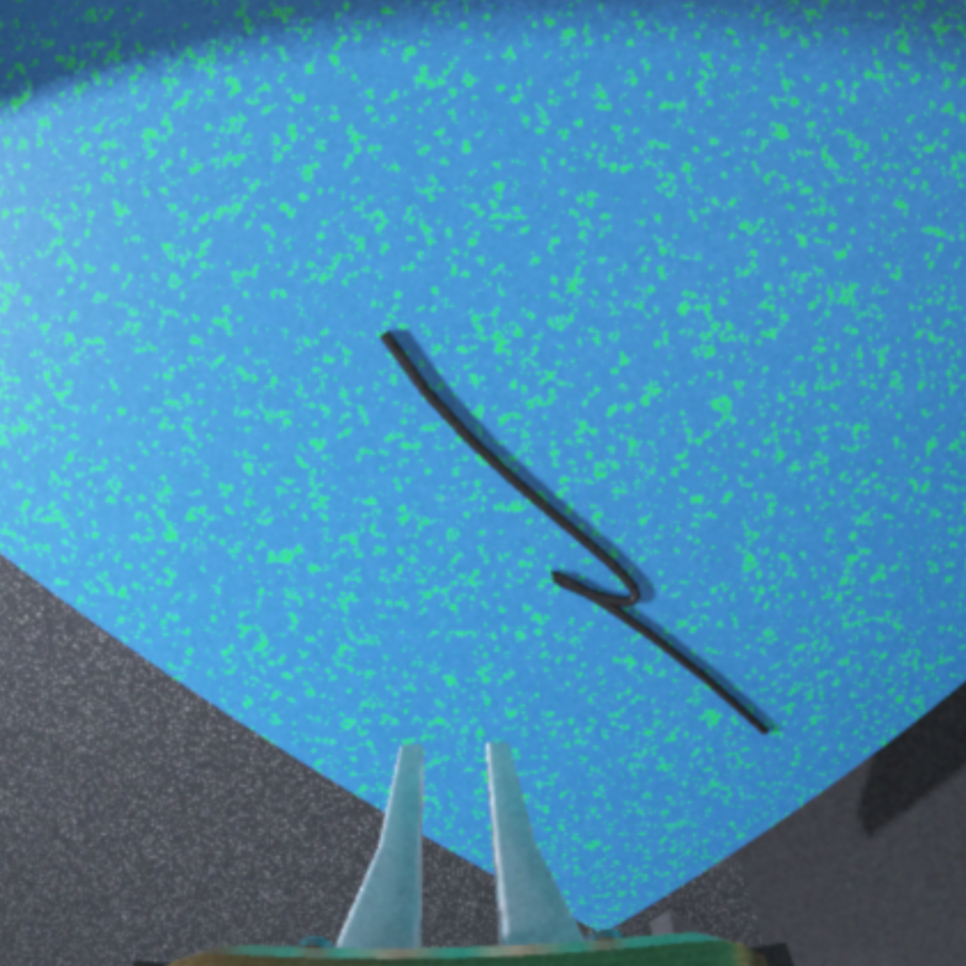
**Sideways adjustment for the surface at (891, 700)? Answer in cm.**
From here, 25.0 cm to the right.

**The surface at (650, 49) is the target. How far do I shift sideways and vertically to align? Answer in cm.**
Go 7.6 cm to the right and 14.4 cm up.

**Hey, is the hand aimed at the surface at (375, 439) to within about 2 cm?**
no

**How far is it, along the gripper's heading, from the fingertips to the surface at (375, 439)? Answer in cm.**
Approximately 20.6 cm.

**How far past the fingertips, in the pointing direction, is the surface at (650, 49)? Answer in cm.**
20.3 cm forward.

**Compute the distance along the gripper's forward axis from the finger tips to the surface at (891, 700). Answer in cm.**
20.3 cm from the fingertips.

